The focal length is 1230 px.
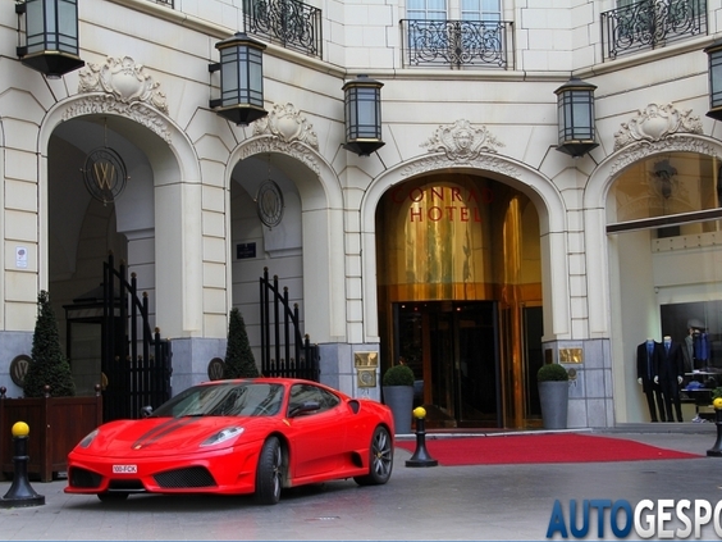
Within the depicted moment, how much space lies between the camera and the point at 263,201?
71.6 feet

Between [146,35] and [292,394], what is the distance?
7763 millimetres

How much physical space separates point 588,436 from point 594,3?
26.3 feet

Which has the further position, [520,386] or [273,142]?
[520,386]

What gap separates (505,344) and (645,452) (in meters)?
7.61

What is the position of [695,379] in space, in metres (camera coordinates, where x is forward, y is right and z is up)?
(22.34, 6.06, -1.97)

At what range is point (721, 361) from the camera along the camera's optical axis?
22019 millimetres

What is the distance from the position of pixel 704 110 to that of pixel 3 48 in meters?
11.9

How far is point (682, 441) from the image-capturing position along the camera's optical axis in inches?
776

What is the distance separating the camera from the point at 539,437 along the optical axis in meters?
20.8

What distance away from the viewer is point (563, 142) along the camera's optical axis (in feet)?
72.5

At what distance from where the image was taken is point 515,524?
975cm

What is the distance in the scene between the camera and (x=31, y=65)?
15.8 m

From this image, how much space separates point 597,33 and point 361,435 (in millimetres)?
12367

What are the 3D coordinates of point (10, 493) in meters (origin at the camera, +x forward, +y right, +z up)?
(11.67, -3.33, -2.12)

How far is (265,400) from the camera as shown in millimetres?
12199

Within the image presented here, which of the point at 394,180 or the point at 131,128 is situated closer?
the point at 131,128

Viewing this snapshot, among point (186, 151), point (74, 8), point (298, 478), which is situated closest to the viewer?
point (298, 478)

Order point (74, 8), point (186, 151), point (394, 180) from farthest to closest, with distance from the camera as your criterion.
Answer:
point (394, 180) → point (186, 151) → point (74, 8)

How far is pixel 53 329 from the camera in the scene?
15.0 m

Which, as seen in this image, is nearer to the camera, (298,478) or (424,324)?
(298,478)

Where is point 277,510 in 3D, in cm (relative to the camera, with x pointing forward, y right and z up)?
(1103, -75, -214)

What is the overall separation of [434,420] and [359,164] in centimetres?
593
